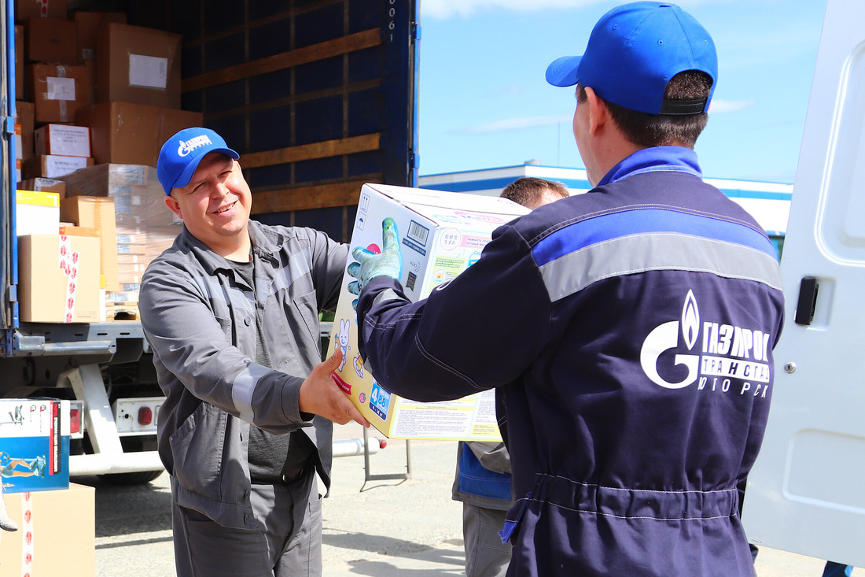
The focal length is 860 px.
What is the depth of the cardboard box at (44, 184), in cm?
583.2
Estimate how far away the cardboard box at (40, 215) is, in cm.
448.4
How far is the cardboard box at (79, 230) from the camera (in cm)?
477.7
